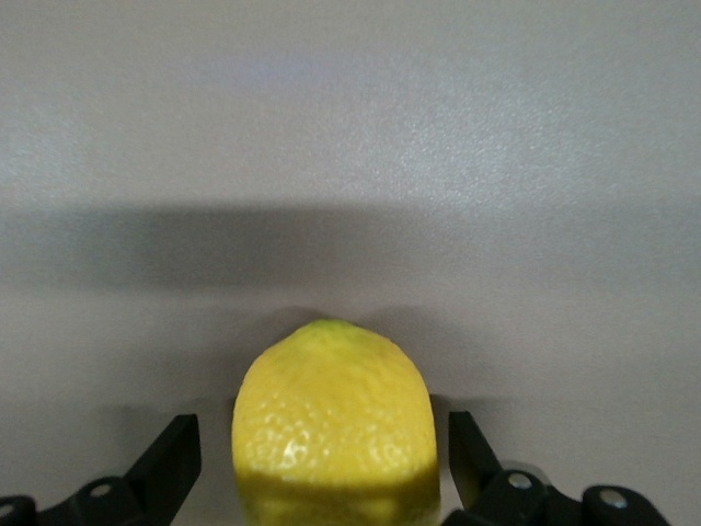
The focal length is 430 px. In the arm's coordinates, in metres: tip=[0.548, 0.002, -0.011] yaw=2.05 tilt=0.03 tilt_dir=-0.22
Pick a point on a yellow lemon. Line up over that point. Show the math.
Yellow lemon: pixel (334, 422)
Where the gripper would land: (325, 419)
Error right in the image ≈ 0.007 m
Error up in the image ≈ 0.028 m
Image right, in the arm's axes = (cos(yaw), sin(yaw)) = (cos(2.05), sin(2.05)) = (-0.461, 0.887)
Image up, in the arm's axes = (-sin(yaw), cos(yaw)) = (-0.887, -0.461)
Move = error right × image right + error up × image up = 0.007 × (-0.461, 0.887) + 0.028 × (-0.887, -0.461) = (-0.028, -0.007) m
Goal = tip + move = (0.548, 0.002) + (-0.028, -0.007) = (0.520, -0.005) m
Distance to move = √((-0.028)² + (-0.007)²) = 0.029 m
Lined up already (within 0.02 m)? 0.029 ≥ 0.02, so no
